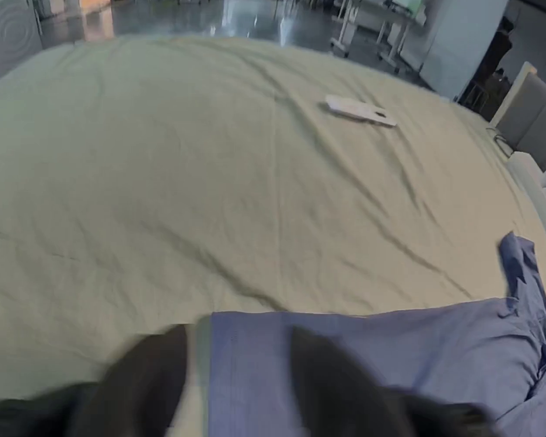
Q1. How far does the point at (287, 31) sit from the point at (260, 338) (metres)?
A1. 3.647 meters.

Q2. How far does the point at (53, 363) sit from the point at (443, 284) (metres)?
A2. 0.412 meters.

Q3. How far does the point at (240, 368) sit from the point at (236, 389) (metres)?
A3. 0.017 meters.

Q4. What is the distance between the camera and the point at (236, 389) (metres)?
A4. 0.157 meters.

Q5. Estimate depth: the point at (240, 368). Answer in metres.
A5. 0.166 meters.

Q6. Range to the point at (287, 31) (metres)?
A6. 2.729 meters.

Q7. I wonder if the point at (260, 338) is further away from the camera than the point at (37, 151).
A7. No.

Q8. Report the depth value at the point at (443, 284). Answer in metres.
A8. 0.256 meters.

